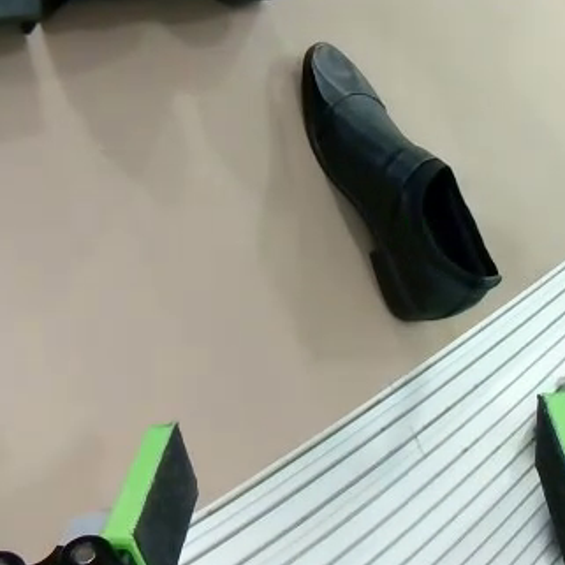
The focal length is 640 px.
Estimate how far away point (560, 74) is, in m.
0.89
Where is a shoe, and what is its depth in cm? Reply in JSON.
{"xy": [432, 264], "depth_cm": 51.6}
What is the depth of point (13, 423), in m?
0.36
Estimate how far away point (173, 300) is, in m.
0.46
